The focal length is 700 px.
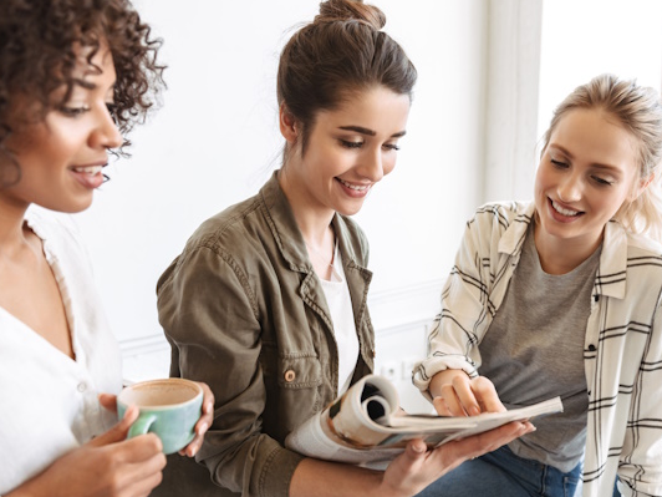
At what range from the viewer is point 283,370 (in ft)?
3.97

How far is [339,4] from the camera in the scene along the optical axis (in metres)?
1.35

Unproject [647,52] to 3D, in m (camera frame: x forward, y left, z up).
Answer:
(2.73, -1.25, 0.77)

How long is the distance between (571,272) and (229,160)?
118cm

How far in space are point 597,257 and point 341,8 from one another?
2.44 ft

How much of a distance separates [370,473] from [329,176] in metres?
0.52

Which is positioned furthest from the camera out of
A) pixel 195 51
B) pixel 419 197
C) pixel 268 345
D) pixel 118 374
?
pixel 419 197

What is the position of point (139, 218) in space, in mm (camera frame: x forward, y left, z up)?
(2084, 568, 89)

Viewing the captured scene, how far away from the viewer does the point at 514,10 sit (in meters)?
2.66

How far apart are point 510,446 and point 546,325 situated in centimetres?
30

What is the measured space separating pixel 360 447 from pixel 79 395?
0.39 meters

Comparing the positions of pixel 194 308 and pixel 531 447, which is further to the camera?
pixel 531 447

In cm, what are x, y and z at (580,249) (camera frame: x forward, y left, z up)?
(150, -54, 0)

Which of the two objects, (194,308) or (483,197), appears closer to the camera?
(194,308)

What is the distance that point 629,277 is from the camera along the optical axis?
55.8 inches

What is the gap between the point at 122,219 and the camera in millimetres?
2050

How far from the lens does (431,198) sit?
110 inches

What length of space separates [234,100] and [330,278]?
39.9 inches

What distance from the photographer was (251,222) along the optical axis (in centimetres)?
124

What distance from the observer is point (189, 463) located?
4.18 feet

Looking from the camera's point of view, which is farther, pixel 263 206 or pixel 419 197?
pixel 419 197

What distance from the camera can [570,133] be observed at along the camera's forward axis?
1.43 m

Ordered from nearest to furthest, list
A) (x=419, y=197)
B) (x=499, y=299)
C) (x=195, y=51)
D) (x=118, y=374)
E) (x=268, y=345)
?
1. (x=118, y=374)
2. (x=268, y=345)
3. (x=499, y=299)
4. (x=195, y=51)
5. (x=419, y=197)
